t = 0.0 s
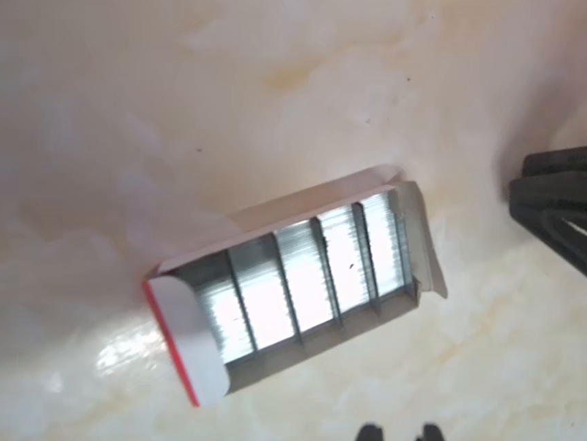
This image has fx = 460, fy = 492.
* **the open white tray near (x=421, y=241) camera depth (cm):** 14.9
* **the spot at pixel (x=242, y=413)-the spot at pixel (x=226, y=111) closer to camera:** spot at pixel (x=226, y=111)
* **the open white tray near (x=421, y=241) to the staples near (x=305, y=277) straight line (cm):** 4.0
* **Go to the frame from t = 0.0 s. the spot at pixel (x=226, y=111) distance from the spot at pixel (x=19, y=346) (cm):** 7.4
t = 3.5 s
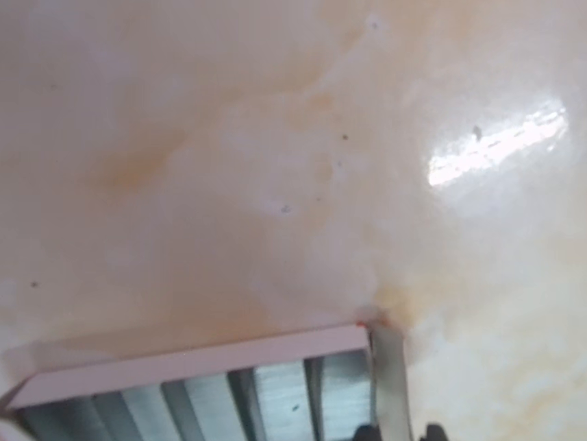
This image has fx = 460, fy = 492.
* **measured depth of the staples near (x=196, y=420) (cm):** 11.3
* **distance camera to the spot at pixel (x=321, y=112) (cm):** 8.1
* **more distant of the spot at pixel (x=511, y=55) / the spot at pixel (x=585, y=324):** spot at pixel (x=585, y=324)
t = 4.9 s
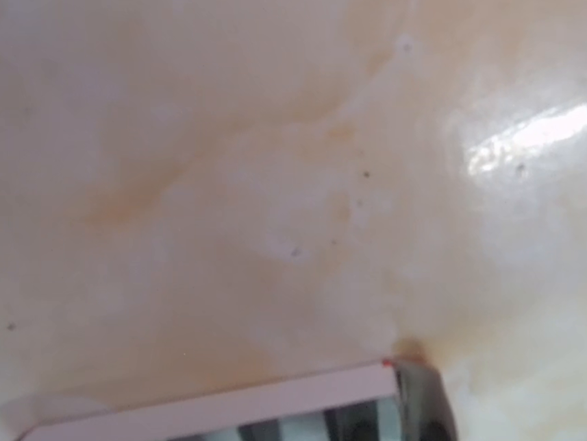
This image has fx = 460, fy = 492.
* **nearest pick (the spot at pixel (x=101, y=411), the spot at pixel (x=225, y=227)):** spot at pixel (x=225, y=227)
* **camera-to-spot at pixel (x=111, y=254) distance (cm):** 8.0
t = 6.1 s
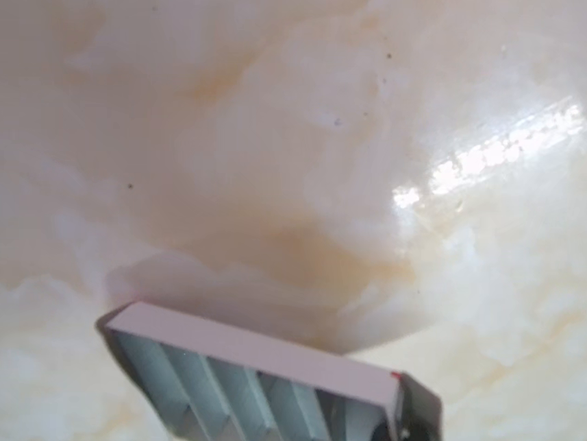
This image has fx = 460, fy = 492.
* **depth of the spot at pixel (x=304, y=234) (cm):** 11.5
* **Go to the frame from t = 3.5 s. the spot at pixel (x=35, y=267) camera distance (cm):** 9.8
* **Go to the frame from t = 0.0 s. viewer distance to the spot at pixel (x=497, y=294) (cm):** 16.5
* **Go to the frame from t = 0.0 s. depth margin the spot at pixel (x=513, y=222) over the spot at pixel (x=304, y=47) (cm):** 3.1
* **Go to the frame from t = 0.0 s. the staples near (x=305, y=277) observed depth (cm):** 14.4
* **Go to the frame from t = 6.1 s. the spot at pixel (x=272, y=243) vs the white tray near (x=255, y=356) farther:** spot at pixel (x=272, y=243)
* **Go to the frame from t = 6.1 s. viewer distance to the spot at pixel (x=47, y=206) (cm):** 11.7
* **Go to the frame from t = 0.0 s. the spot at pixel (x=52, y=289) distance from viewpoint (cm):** 13.2
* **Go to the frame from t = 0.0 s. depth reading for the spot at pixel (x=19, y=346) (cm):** 13.4
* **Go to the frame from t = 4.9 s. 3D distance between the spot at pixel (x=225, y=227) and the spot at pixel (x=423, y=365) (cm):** 4.6
